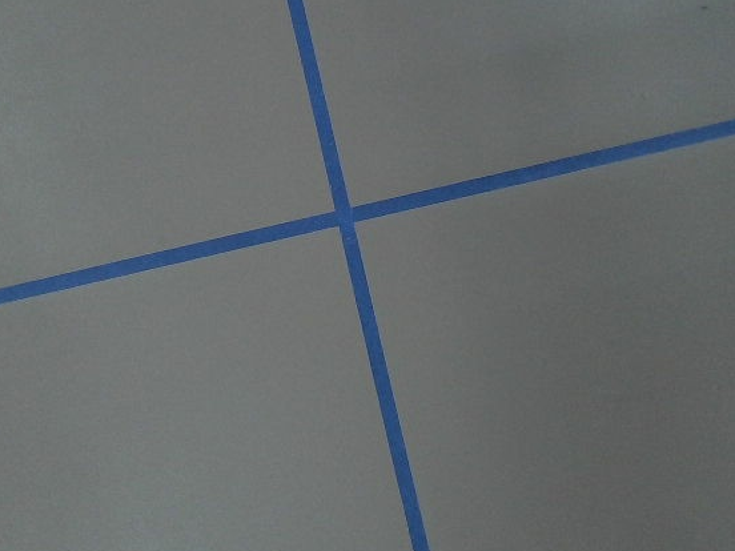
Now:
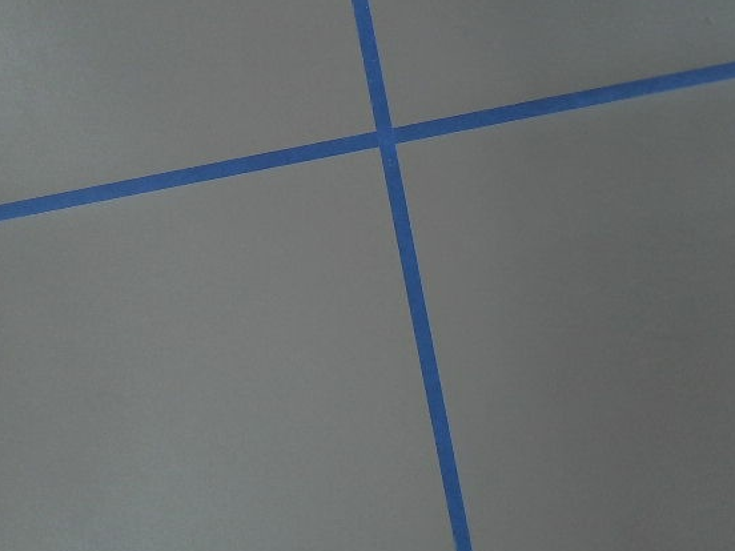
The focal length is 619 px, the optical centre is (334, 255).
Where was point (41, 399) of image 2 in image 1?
[20, 482]
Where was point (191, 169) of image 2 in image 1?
[159, 253]
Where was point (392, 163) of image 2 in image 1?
[351, 240]
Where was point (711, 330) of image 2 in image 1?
[662, 390]
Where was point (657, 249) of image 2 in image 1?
[606, 314]
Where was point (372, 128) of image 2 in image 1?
[331, 208]
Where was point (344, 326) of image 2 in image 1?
[311, 400]
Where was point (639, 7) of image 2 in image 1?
[579, 86]
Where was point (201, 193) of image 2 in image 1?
[170, 276]
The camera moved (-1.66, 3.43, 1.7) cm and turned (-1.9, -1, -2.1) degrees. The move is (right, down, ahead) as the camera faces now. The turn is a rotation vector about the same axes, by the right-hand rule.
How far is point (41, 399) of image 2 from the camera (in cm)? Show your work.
In image 1: (20, 482)
Lens distortion: small
Without the rotation = (20, 482) rotated by (1.9, 1, 2.1) degrees = (29, 446)
Disparity in y = 446 - 399 = 47 px
Pixels from centre = 446 - 255 = 191 px
Depth = (focal length * move down - pixels from centre * move ahead) / disparity = (619 * 3.43 - 191 * 1.7) / 47 = (2123.17 - 324.7) / 47 = 1798.47 / 47 = 38.3 cm
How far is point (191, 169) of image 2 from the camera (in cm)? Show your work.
In image 1: (159, 253)
Lens distortion: small
Without the rotation = (159, 253) rotated by (1.9, 1, 2.1) degrees = (171, 226)
Disparity in y = 226 - 169 = 57 px
Pixels from centre = 226 - 255 = -29 px
Depth = (focal length * move down - pixels from centre * move ahead) / disparity = (619 * 3.43 - (-29) * 1.7) / 57 = (2123.17 - (-49.3)) / 57 = 2172.47 / 57 = 38.1 cm
